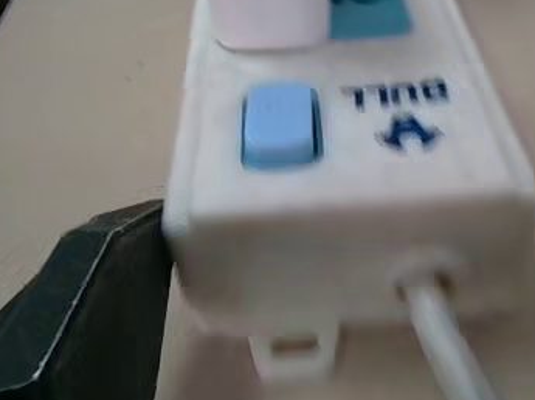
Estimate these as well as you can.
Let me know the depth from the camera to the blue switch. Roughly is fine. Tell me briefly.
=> Somewhere near 9 centimetres.
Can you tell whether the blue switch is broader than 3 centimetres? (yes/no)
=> no
